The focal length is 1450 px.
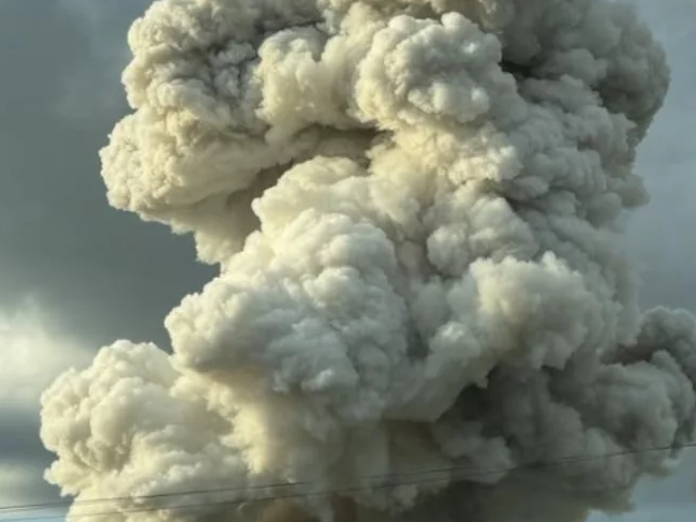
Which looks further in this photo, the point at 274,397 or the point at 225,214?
the point at 225,214

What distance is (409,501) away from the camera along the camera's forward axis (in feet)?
157

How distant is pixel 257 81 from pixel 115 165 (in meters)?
6.36

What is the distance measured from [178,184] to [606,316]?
49.1ft

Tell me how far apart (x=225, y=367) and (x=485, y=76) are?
1164 cm

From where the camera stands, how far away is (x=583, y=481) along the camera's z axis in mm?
46187

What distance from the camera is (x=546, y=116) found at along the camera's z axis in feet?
148

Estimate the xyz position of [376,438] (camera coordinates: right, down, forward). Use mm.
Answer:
(933, 5737, 46372)

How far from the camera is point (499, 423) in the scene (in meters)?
47.5

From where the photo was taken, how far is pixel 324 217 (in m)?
43.9

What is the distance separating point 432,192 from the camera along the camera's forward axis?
46255mm

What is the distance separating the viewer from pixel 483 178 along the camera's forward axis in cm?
4350

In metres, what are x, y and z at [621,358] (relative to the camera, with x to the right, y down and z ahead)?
(9.67, 3.46, 51.15)

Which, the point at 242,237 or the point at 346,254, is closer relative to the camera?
the point at 346,254

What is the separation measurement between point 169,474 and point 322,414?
5.57m

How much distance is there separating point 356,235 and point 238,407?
708cm

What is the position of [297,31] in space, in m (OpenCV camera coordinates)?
(-1.69, -7.65, 49.09)

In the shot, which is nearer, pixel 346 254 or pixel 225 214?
pixel 346 254

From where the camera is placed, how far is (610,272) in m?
44.4

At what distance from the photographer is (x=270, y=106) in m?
47.6

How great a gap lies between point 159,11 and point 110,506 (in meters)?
16.6
